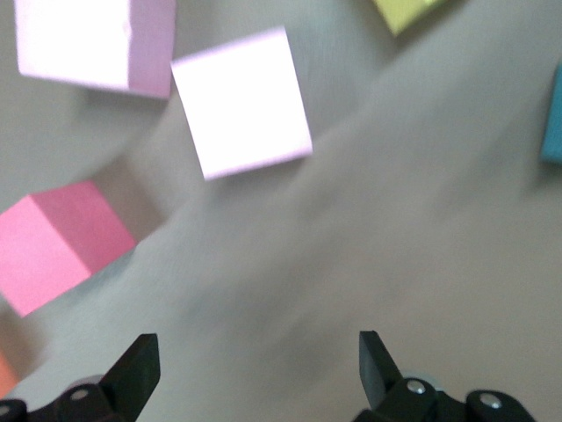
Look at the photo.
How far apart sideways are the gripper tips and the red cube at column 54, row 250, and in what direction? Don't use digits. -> Left five inches.
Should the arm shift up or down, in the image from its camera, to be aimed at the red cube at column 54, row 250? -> Up.
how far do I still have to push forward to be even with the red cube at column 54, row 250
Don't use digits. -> Two inches.
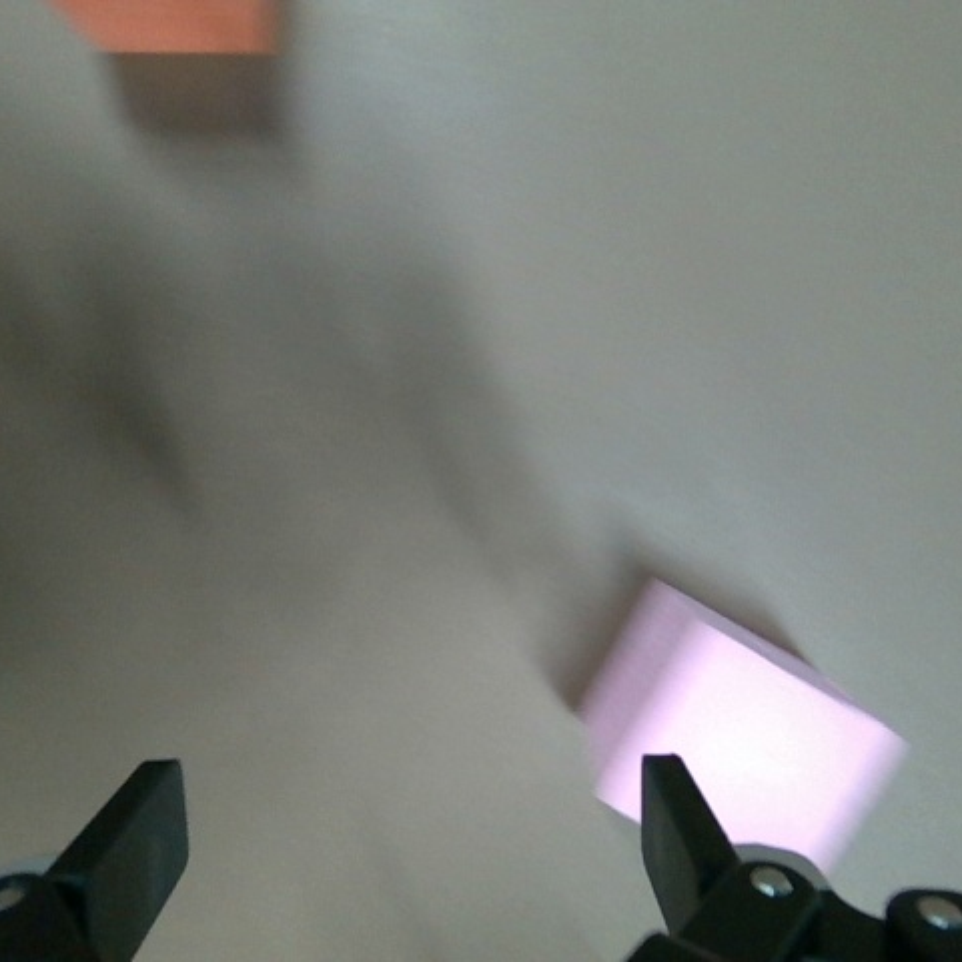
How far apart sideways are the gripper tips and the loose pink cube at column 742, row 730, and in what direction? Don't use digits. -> Right three inches.
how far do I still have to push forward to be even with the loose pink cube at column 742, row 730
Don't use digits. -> Two inches.
